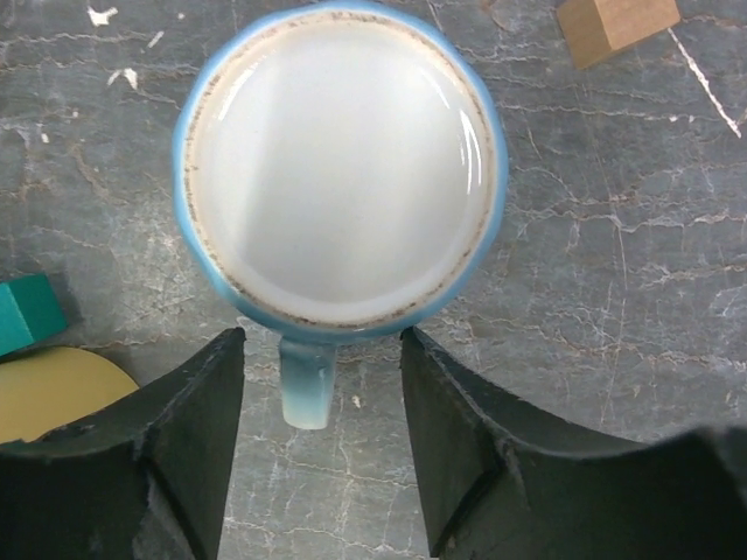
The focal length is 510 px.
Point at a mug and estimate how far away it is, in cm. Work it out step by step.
Position in the image: (342, 160)
Opposite edges: (219, 292), (456, 50)
Apparent span = sqrt((456 - 219)^2 + (292 - 50)^2) = 339 px
Real span: about 7.6 cm
Distance = focal length * real span / apparent span = 510 * 7.6 / 339 = 11.4 cm
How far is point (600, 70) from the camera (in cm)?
19.5
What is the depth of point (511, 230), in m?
0.203
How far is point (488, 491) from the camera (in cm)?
6.7
